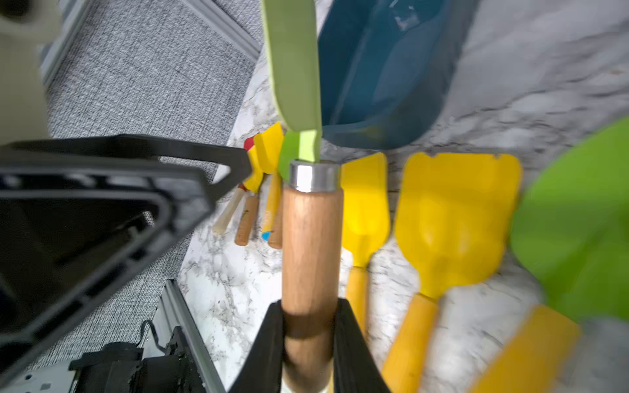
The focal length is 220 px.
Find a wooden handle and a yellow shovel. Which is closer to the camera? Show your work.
Wooden handle: at (313, 210), depth: about 7.1 cm
Yellow shovel: at (459, 190), depth: about 15.9 cm
Depths: 7.1 < 15.9
Closer: wooden handle
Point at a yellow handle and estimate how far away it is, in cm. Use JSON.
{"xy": [403, 366], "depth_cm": 14.3}
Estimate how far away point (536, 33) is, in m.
0.169
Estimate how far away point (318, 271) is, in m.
0.073
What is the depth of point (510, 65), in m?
0.175
